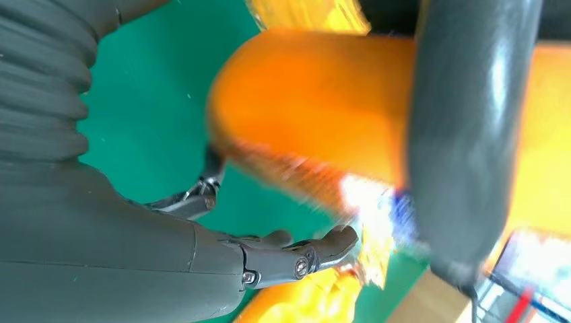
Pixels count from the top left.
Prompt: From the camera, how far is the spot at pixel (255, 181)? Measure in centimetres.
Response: 30.8

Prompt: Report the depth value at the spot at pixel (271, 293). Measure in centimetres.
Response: 33.4

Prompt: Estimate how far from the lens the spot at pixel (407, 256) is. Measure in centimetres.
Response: 61.5

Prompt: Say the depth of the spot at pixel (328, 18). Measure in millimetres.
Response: 276

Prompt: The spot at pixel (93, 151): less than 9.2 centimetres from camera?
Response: no

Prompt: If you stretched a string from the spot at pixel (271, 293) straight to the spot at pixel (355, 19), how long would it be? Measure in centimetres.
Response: 31.3

